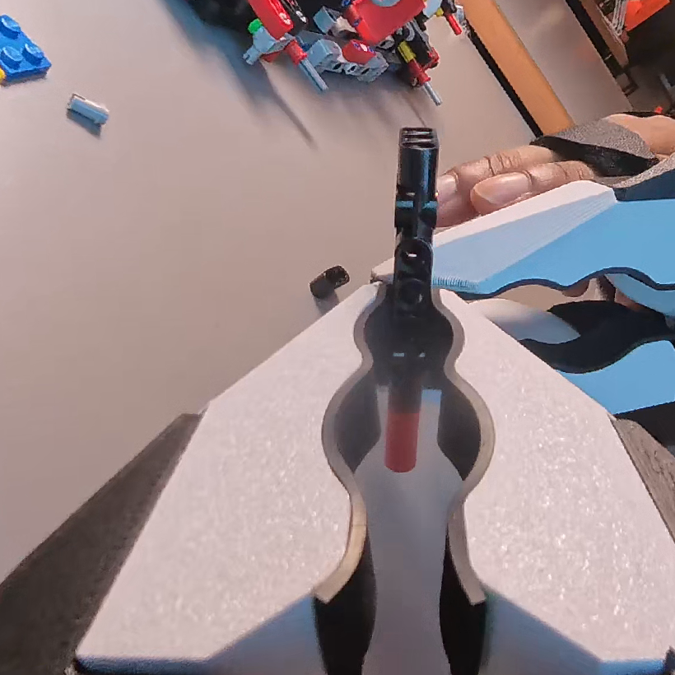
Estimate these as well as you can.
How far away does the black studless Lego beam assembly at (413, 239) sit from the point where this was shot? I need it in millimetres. 125 mm
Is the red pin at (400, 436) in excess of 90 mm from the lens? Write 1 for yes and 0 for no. 1
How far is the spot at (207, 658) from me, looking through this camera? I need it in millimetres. 65 mm
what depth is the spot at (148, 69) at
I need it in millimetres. 234 mm
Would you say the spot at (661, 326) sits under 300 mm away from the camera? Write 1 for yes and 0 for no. 1
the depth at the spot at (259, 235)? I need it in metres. 0.233 m
